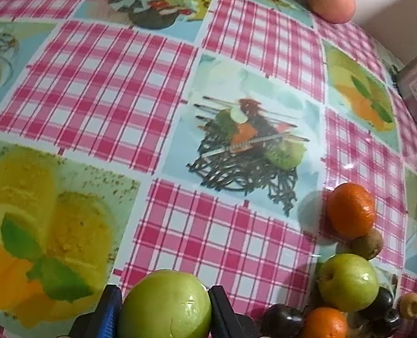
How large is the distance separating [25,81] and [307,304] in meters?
0.266

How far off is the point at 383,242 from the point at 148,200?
179 millimetres

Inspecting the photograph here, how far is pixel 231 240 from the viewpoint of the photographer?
0.164m

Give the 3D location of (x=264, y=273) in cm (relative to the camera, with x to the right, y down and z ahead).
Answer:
(3.8, 6.5, 16.2)

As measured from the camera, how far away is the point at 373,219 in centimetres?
16.8

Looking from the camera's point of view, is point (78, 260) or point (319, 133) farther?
point (319, 133)

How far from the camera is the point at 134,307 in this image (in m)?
0.083

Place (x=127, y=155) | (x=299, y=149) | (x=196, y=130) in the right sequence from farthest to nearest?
(x=299, y=149)
(x=196, y=130)
(x=127, y=155)

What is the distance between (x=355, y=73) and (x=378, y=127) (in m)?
0.073

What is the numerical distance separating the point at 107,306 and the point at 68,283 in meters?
0.064

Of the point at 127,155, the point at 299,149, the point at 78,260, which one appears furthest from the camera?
the point at 299,149

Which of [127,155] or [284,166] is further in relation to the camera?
[284,166]

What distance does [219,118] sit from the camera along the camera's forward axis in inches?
7.69

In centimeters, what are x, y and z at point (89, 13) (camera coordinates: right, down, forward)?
(-10.0, -15.1, 20.5)

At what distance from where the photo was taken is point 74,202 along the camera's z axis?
145 mm

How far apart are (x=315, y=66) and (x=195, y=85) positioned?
0.141 meters

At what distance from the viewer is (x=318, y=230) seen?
0.609 feet

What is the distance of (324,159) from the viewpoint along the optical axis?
21.1 centimetres

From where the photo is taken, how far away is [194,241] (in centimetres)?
15.7

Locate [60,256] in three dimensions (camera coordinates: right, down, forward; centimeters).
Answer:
(-8.3, 4.8, 13.1)

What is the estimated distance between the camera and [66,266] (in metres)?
0.130

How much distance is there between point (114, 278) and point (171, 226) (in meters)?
0.046
